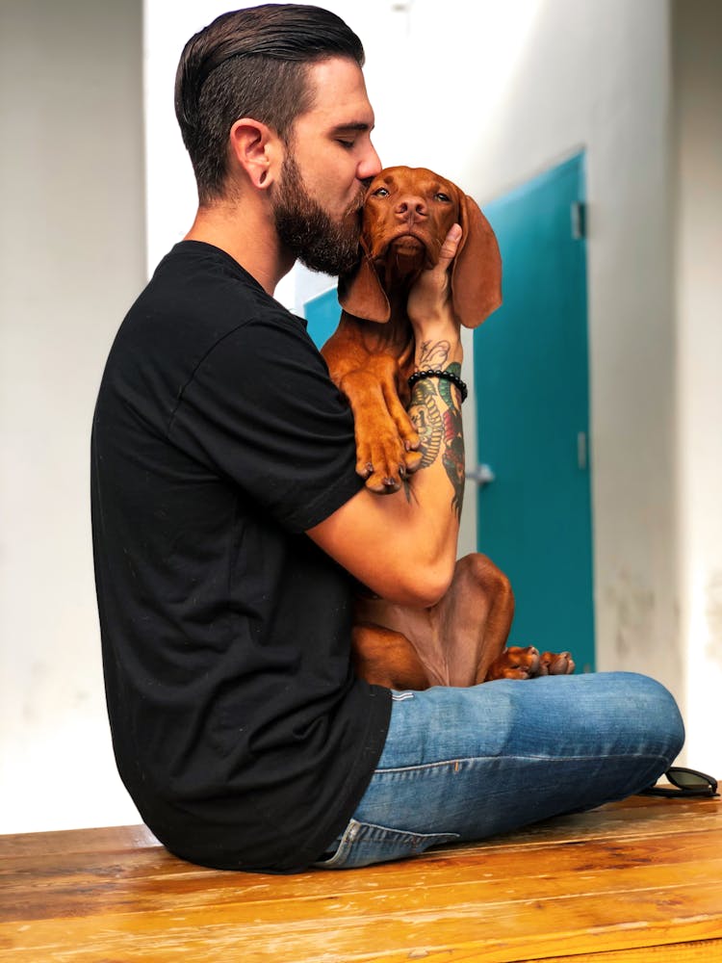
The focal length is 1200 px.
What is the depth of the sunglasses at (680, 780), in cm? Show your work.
Endpoints: (642, 791), (718, 791)
Physical span: about 13.0 cm
Span in pixels = 718 - 642 = 76 px
Distance from the camera = focal length * physical span / span in pixels = 1200 * 13.0 / 76 = 205.3 cm
